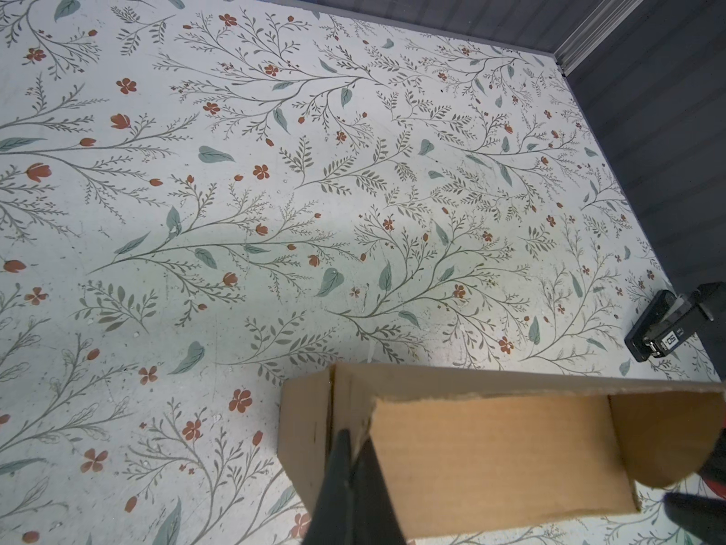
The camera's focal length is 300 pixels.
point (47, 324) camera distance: 8.0 inches.
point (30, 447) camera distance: 7.1 inches.
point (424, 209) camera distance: 14.3 inches.
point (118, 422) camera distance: 7.9 inches.
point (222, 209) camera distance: 10.8 inches.
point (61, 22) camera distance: 10.7 inches.
